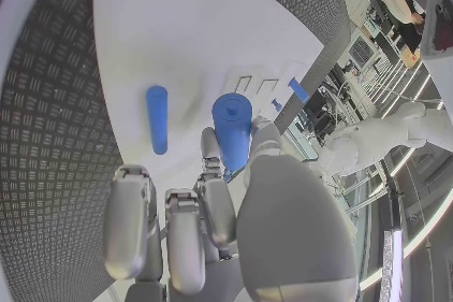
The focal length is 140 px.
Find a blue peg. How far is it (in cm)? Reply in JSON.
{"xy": [156, 116], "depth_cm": 8.7}
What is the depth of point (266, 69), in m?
0.172
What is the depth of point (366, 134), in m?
0.298
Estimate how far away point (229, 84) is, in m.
0.144
